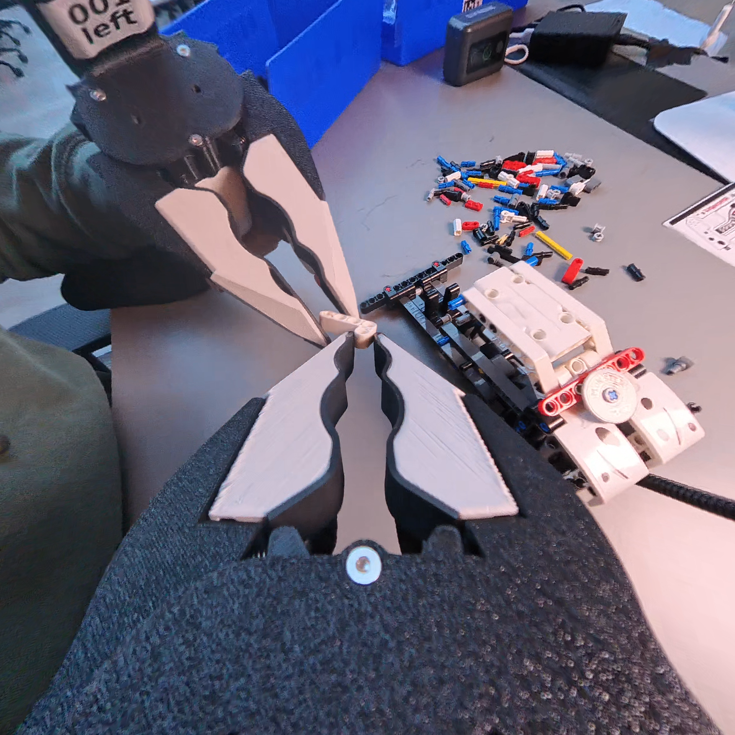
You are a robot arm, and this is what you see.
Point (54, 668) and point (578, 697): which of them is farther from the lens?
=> It's point (54, 668).
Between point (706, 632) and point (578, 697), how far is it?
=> approx 0.202 meters
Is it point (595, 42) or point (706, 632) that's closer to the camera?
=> Point (706, 632) sits closer.
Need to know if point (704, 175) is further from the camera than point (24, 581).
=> yep
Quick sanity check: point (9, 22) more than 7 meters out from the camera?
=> nope
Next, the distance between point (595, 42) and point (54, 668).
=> Around 0.742 meters, point to point.
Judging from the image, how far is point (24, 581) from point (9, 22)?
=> roughly 6.385 meters
